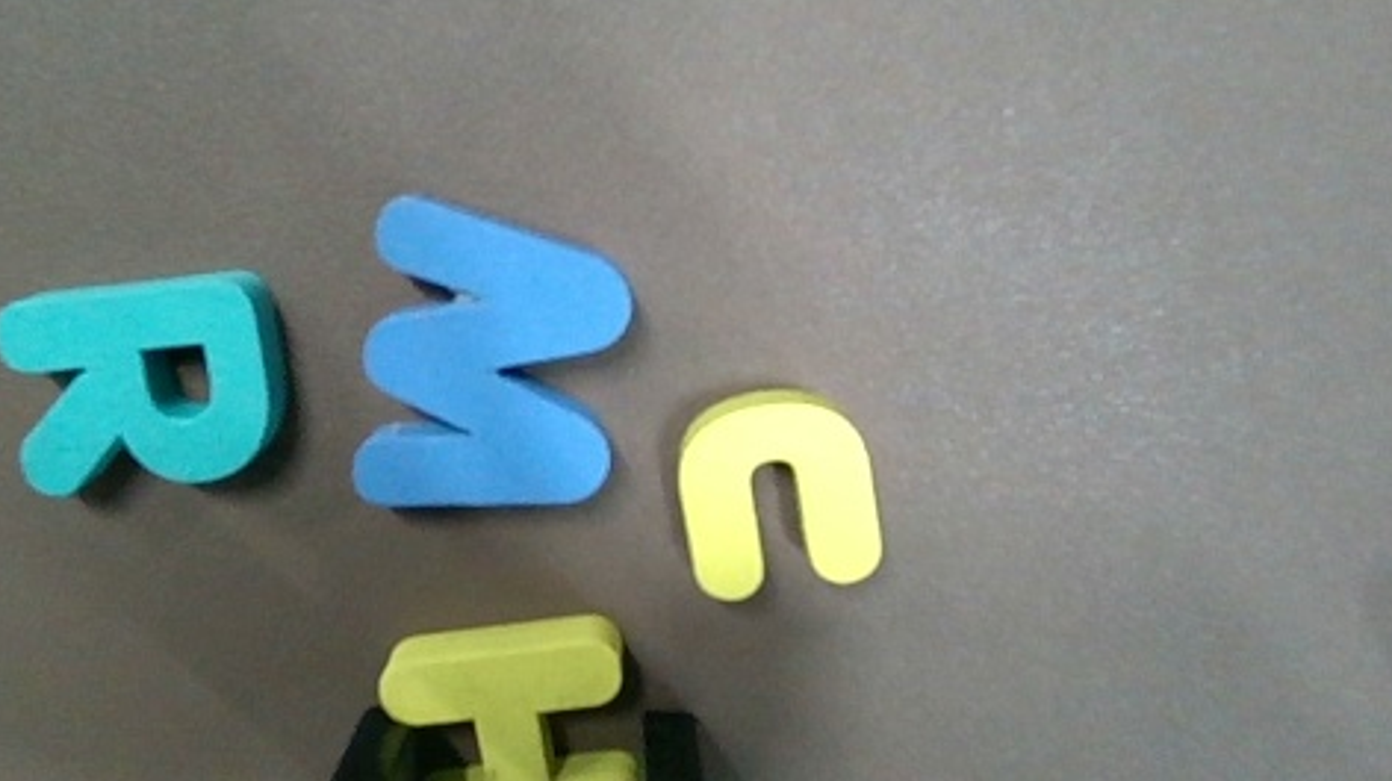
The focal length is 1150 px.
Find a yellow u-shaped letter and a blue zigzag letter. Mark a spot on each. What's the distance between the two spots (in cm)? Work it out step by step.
Yellow u-shaped letter: at (744, 434), depth: about 13.7 cm
Blue zigzag letter: at (535, 296), depth: about 13.5 cm
Offset in the image plane: about 3.0 cm
Depth offset = 13.7 - 13.5 = 0.2 cm
Total distance = sqrt(offset in the image plane^2 + depth offset^2) = sqrt(3.0^2 + 0.2^2) = 3.0 cm
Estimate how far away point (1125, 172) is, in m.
0.136
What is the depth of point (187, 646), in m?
0.155
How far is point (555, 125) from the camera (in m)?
0.138
